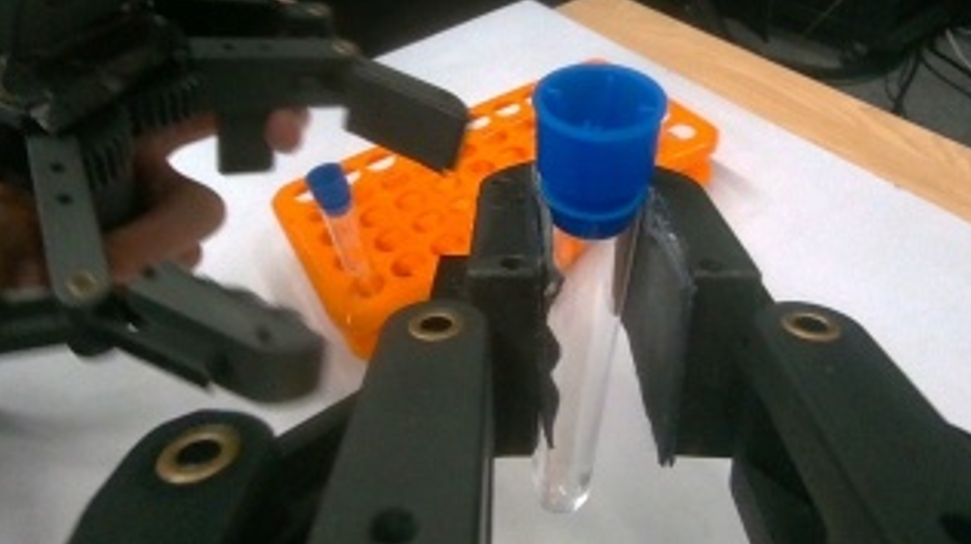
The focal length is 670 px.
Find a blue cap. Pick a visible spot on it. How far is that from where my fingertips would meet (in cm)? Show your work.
Where the fingertips would meet: at (570, 225), depth ≈ 11.2 cm
Blue cap: at (597, 102), depth ≈ 7.5 cm
Forward = object depth - fingertip depth = 7.5 - 11.2 = -3.7 cm
Right of the fingertips ≈ 0.0 cm
Down from the fingertips ≈ -1.6 cm
Total distance = sqrt(forward^2 + right^2 + down^2) = sqrt((-3.7)^2 + 0.0^2 + (-1.6)^2) = 4.0 cm
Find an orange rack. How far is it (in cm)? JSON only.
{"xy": [413, 201], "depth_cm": 37.7}
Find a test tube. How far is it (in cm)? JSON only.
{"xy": [327, 179], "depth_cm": 27.8}
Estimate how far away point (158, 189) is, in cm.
20.7
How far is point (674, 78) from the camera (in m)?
0.54
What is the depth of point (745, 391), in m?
0.07
